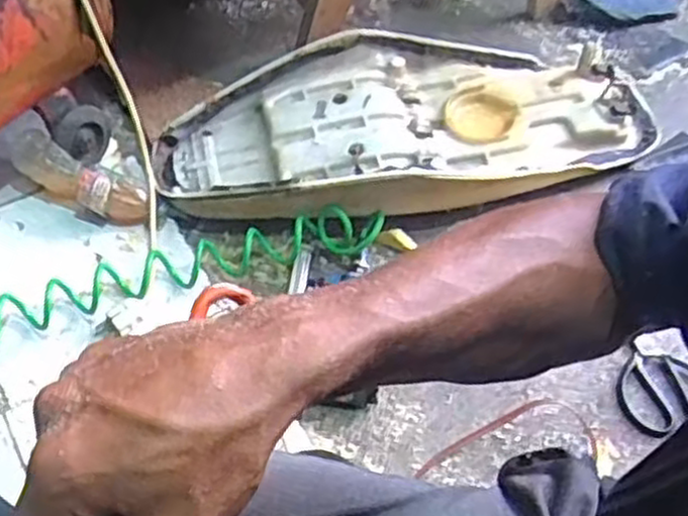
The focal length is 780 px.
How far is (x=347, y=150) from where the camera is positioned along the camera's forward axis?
3.314 feet

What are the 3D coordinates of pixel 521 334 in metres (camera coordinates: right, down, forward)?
(0.080, 0.035, 0.362)

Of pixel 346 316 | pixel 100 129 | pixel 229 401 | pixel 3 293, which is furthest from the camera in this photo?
pixel 100 129

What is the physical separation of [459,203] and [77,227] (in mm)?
495

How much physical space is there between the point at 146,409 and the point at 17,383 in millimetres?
684

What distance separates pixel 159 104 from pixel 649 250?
929mm

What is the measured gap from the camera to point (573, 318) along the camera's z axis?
0.372 metres

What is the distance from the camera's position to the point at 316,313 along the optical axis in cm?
30.6

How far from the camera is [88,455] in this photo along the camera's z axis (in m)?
0.260

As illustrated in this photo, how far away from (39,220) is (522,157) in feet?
2.087

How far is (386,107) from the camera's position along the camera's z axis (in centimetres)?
105.6

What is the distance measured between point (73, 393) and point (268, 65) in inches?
33.26

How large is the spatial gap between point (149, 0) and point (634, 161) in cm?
83.9

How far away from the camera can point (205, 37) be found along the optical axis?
122.4 centimetres

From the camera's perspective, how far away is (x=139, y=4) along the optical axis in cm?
136.1

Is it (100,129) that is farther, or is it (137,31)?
(137,31)

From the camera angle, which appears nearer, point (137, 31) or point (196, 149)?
point (196, 149)

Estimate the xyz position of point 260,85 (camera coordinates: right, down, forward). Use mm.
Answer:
(-115, -235, 1069)

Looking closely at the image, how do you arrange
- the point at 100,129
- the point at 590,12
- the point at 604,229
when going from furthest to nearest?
1. the point at 590,12
2. the point at 100,129
3. the point at 604,229

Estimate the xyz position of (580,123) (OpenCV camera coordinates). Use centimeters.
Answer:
(30.3, -17.3, 105.3)

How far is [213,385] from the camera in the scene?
274 millimetres

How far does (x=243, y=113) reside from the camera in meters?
1.073
